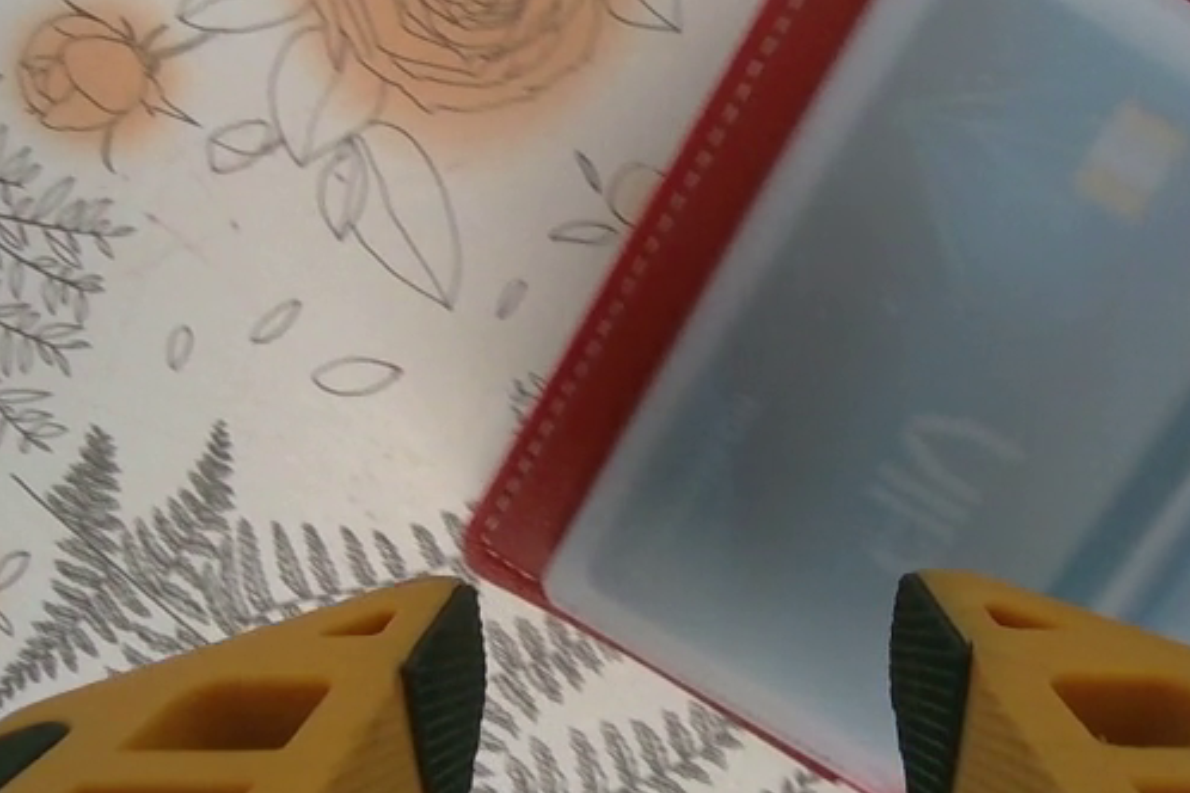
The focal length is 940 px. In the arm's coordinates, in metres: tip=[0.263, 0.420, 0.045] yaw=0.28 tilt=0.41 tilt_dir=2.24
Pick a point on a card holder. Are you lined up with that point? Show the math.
Card holder: at (636, 402)
Spot straight below the gripper: (717, 546)
Error right in the image: about -0.011 m
Error up in the image: about 0.017 m
Image right, in the arm's axes = (cos(yaw), sin(yaw)) = (cos(0.28), sin(0.28)) = (0.961, 0.276)
Image up, in the arm's axes = (-sin(yaw), cos(yaw)) = (-0.276, 0.961)
Move = error right * image right + error up * image up = -0.011 * (0.961, 0.276) + 0.017 * (-0.276, 0.961) = (-0.015, 0.013) m
Goal = tip + move = (0.263, 0.420) + (-0.015, 0.013) = (0.248, 0.433) m
Length of the move = sqrt((-0.015)^2 + 0.013^2) = 0.01985 m
Lined up (within 0.02 m)? 0.01985 < 0.02, so yes
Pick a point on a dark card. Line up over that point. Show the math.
Dark card: at (992, 309)
Spot straight below the gripper: (717, 546)
Error right in the image: about 0.031 m
Error up in the image: about 0.029 m
Image right, in the arm's axes = (cos(yaw), sin(yaw)) = (cos(0.28), sin(0.28)) = (0.961, 0.276)
Image up, in the arm's axes = (-sin(yaw), cos(yaw)) = (-0.276, 0.961)
Move = error right * image right + error up * image up = 0.031 * (0.961, 0.276) + 0.029 * (-0.276, 0.961) = (0.022, 0.036) m
Goal = tip + move = (0.263, 0.420) + (0.022, 0.036) = (0.285, 0.456) m
Length of the move = sqrt(0.022^2 + 0.036^2) = 0.042 m
Lined up before moving (within 0.02 m)? 0.042 >= 0.02, so no
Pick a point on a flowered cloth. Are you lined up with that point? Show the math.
Flowered cloth: at (206, 259)
Spot straight below the gripper: (717, 546)
Error right in the image: about -0.071 m
Error up in the image: about 0.035 m
Image right, in the arm's axes = (cos(yaw), sin(yaw)) = (cos(0.28), sin(0.28)) = (0.961, 0.276)
Image up, in the arm's axes = (-sin(yaw), cos(yaw)) = (-0.276, 0.961)
Move = error right * image right + error up * image up = -0.071 * (0.961, 0.276) + 0.035 * (-0.276, 0.961) = (-0.078, 0.014) m
Goal = tip + move = (0.263, 0.420) + (-0.078, 0.014) = (0.185, 0.434) m
Length of the move = sqrt((-0.078)^2 + 0.014^2) = 0.079 m
Lined up (within 0.02 m)? 0.079 >= 0.02, so no
